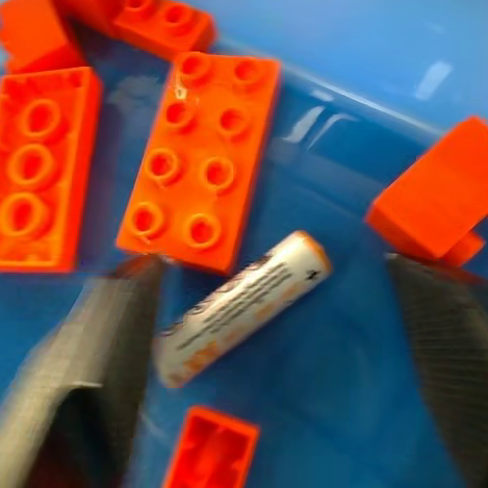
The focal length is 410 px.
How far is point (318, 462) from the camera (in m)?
0.097
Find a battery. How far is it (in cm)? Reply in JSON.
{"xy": [240, 306], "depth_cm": 9.9}
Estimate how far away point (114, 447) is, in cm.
6.6
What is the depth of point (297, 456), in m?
0.099
